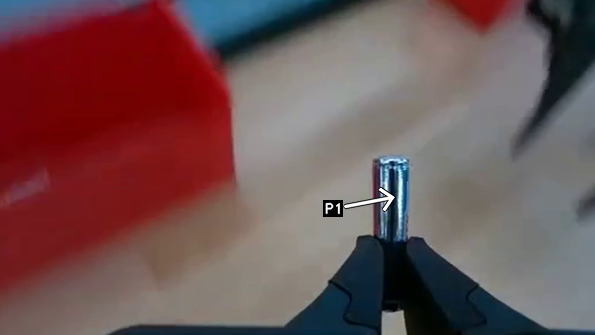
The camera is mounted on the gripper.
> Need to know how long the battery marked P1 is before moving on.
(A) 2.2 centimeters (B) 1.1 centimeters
(A) 2.2 centimeters
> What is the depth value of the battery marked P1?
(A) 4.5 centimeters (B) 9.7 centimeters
(B) 9.7 centimeters
